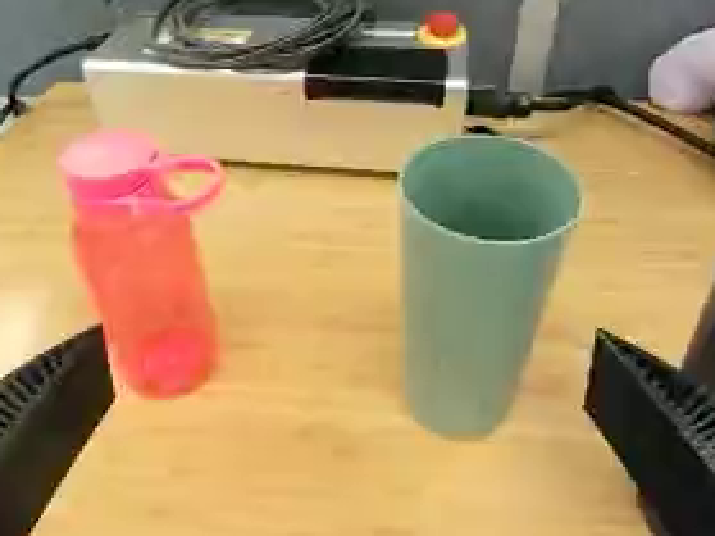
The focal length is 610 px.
Prompt: What's the grasp width for the green cup located at (490, 203), in cm? Format: JSON
Response: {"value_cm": 6.7}

Prompt: From the pink bottle located at (131, 224), how far is the green cup located at (490, 203), in cm? Format: JSON
Response: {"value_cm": 18.8}

Prompt: Guess the length of the green cup located at (490, 203). Measure in cm. Format: JSON
Response: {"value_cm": 15.7}

Prompt: What's the z-distance of the green cup located at (490, 203) from the camera, in cm? Format: JSON
Response: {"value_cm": 33.6}

